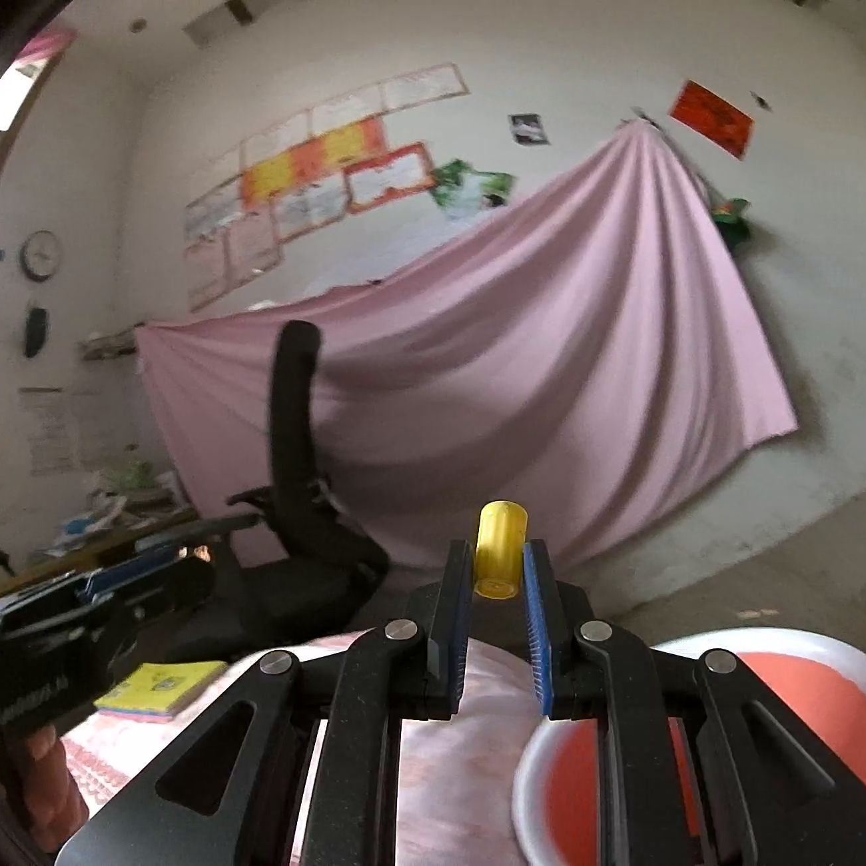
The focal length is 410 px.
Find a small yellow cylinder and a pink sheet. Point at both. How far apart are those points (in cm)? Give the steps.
Small yellow cylinder: pixel (503, 521), depth ≈ 12.8 cm
Pink sheet: pixel (578, 362), depth ≈ 107.0 cm
Gap in the image plane ≈ 33.8 cm
Depth gap = 107.0 - 12.8 = 94.2 cm
Total distance = √(gap in the image plane² + depth gap²) = √(33.8² + 94.2²) = 100.1 cm
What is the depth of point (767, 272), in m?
1.085
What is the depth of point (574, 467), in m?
1.086
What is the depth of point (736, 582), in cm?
107.2
